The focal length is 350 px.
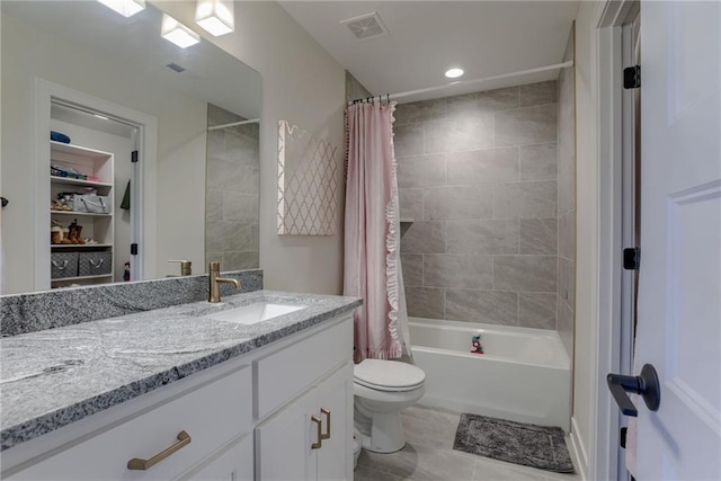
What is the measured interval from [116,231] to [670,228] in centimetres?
147

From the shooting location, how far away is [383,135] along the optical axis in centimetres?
238

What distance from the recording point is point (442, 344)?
3.06 metres

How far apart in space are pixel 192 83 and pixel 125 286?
0.87m

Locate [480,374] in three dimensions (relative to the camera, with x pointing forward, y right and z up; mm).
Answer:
(2369, 814, -910)

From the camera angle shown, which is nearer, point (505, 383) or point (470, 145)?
point (505, 383)

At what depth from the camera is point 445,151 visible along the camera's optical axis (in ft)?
10.3

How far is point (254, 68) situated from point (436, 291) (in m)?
2.30

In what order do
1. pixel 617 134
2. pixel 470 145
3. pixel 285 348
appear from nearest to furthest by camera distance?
1. pixel 285 348
2. pixel 617 134
3. pixel 470 145

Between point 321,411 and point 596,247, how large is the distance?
1.29 meters

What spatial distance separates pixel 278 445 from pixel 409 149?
2774 millimetres

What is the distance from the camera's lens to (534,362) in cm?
245

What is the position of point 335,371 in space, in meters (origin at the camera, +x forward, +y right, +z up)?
(1.34, -0.10, -0.50)

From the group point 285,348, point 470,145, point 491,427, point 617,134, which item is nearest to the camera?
point 285,348

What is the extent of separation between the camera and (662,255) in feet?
1.95

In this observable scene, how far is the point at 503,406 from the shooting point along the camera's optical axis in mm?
2318

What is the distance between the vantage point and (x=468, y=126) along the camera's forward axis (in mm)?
3059

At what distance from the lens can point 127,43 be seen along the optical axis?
122cm

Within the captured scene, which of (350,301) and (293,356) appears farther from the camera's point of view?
(350,301)

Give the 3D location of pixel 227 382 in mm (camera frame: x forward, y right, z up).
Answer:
(833, -318, -339)

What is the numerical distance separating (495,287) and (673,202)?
8.31 feet

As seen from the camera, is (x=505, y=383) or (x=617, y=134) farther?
(x=505, y=383)

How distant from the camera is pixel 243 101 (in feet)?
5.60
